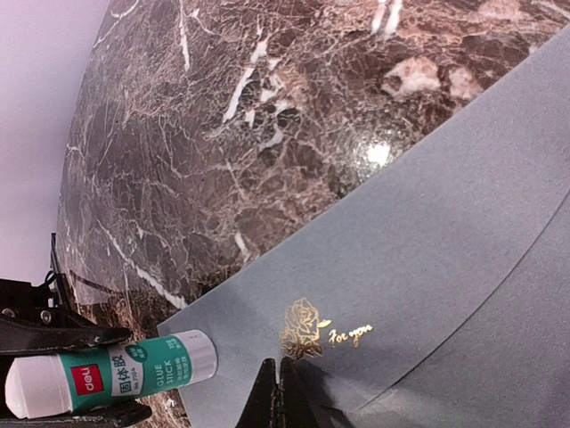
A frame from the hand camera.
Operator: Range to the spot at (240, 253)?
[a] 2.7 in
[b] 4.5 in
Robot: [b] 4.5 in
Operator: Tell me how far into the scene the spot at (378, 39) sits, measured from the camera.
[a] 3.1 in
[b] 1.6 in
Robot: [a] 3.1 in
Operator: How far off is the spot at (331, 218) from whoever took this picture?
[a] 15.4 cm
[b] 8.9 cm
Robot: [b] 8.9 cm
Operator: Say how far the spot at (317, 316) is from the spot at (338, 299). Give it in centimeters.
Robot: 1.0 cm
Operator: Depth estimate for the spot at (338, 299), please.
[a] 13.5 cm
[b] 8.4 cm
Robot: [b] 8.4 cm
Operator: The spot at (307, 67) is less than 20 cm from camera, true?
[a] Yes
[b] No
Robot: [a] Yes
